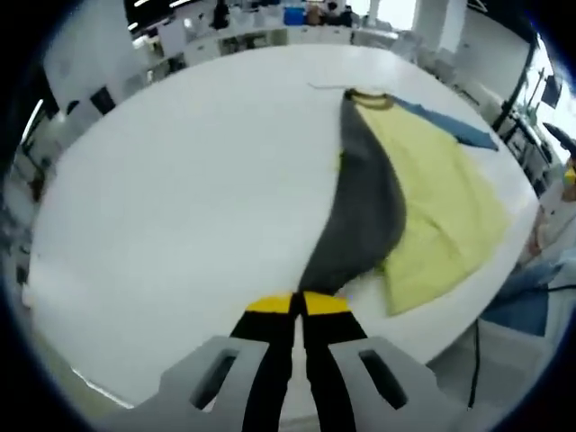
the point at x=422, y=180 depth estimate: 10 inches
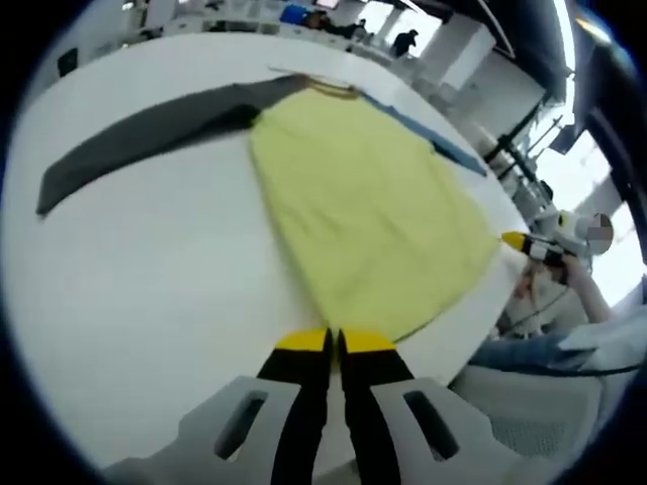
the point at x=376, y=326 depth estimate: 6 inches
